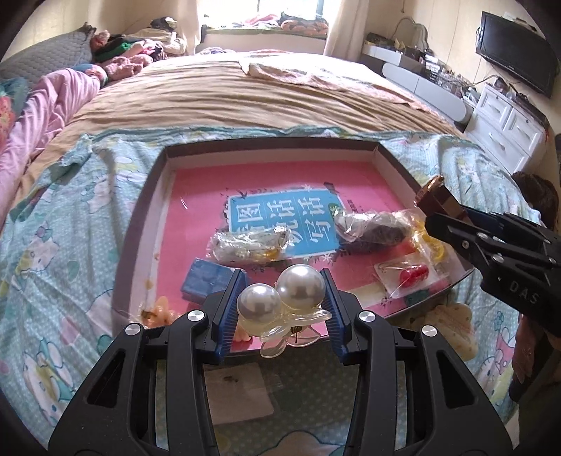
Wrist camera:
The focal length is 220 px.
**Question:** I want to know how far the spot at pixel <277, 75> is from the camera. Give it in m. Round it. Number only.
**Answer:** 0.59

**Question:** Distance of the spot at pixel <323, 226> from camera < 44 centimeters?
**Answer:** yep

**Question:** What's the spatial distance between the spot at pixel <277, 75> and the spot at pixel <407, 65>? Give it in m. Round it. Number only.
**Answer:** 1.77

